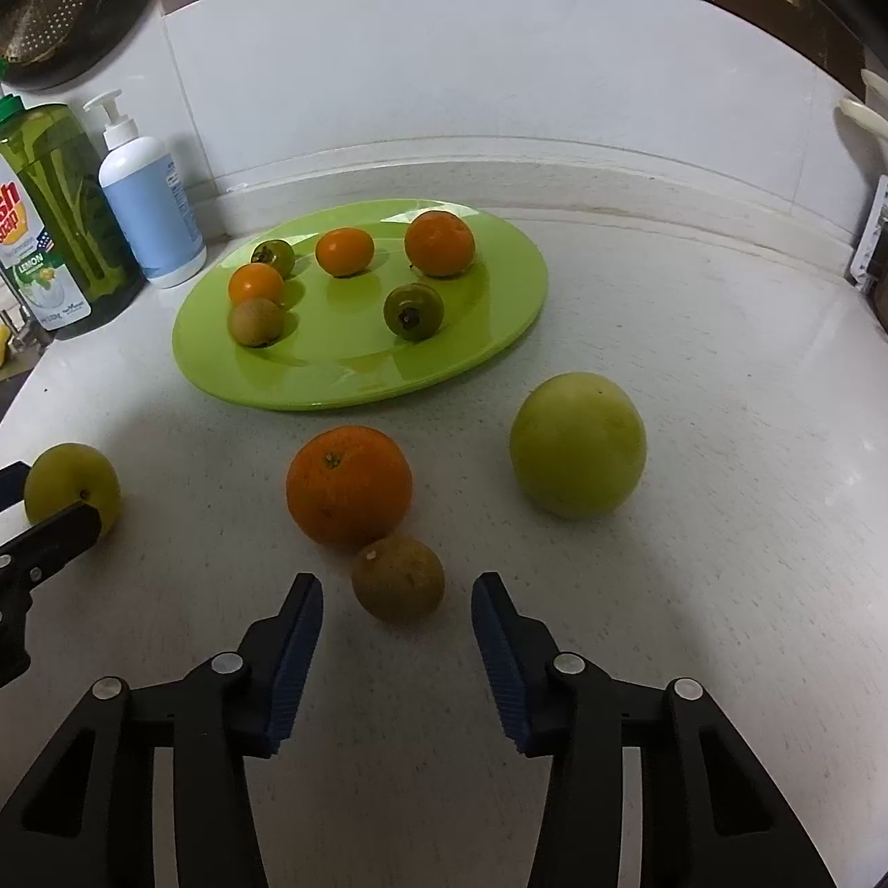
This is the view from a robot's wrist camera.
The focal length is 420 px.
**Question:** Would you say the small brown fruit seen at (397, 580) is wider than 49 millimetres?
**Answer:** No.

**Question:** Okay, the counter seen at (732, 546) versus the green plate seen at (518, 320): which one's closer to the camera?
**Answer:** counter

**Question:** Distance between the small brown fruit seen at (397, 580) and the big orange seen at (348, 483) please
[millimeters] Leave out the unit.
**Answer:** 32

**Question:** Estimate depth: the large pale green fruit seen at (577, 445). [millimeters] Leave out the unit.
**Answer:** 118

